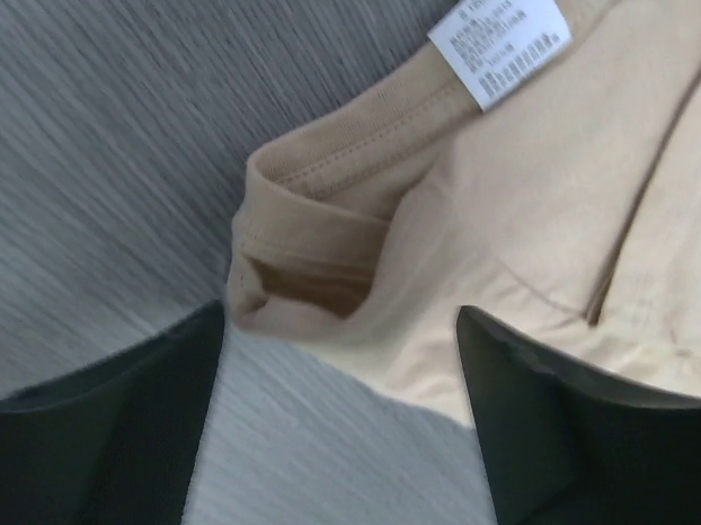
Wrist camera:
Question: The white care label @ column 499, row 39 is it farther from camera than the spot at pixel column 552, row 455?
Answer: Yes

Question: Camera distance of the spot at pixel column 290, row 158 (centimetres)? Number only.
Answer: 13.1

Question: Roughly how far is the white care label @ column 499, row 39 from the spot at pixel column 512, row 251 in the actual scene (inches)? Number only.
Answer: 2.9

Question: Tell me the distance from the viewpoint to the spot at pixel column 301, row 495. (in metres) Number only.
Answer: 0.209

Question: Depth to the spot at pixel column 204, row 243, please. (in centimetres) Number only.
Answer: 13.9

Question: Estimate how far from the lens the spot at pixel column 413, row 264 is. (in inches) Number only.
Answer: 5.6

